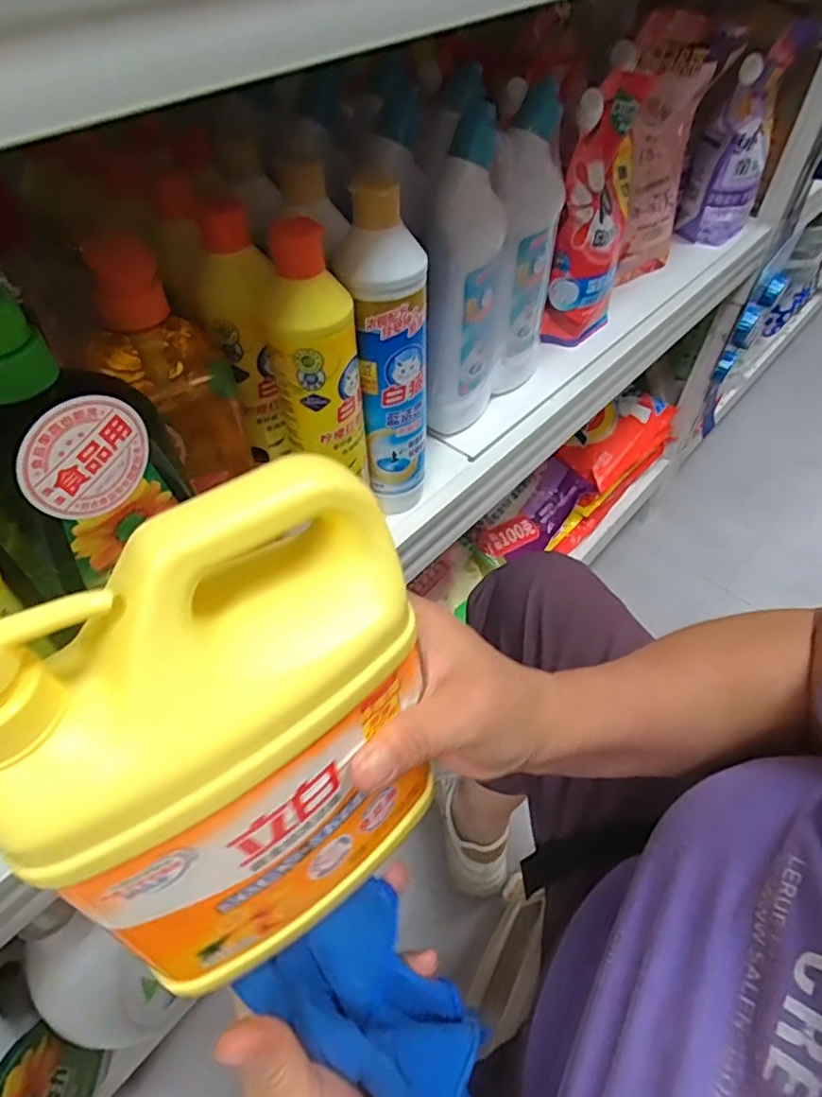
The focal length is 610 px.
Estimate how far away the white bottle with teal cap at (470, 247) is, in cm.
51.5
